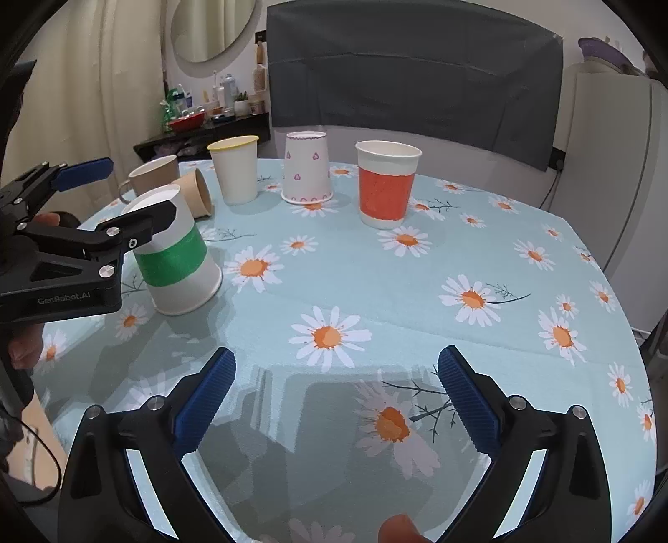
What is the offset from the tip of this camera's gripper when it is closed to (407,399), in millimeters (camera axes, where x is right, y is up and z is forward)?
(44, -38, 12)

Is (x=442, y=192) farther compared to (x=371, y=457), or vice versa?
(x=442, y=192)

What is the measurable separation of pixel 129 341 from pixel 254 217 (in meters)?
0.211

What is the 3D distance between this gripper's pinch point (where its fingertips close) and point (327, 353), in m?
0.041

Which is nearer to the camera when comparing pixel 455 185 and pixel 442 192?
pixel 442 192

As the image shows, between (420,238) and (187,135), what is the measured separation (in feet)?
3.353

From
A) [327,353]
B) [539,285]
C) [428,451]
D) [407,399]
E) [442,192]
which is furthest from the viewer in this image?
[442,192]

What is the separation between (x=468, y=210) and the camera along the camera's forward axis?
339 millimetres

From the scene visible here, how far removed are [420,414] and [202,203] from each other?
31.5 cm

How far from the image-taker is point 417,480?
10.1cm

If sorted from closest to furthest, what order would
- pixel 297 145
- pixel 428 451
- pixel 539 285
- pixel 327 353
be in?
pixel 428 451 < pixel 327 353 < pixel 539 285 < pixel 297 145

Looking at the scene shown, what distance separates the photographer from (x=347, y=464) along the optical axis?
0.112 m

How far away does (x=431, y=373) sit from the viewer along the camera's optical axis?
154mm

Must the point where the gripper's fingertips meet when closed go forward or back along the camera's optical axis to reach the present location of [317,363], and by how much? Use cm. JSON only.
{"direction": "forward", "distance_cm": 3.2}

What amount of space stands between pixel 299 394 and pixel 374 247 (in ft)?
0.540

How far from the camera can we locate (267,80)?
0.837 metres

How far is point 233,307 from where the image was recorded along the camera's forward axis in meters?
0.197

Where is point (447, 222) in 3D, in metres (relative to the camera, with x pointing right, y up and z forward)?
(0.148, 0.071, 0.305)

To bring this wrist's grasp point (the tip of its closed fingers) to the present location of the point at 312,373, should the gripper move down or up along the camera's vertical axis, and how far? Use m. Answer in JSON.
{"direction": "down", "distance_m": 0.025}

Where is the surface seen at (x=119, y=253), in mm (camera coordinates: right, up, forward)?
(-94, 11, 84)

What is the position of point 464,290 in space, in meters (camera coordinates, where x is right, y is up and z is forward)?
(0.119, -0.011, 0.213)

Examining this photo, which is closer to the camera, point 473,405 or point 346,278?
point 473,405

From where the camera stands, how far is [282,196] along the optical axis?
0.348 m

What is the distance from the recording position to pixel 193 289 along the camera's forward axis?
18.7 cm

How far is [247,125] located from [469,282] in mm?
1004

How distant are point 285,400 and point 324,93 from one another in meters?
1.040

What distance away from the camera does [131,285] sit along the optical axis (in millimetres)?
214
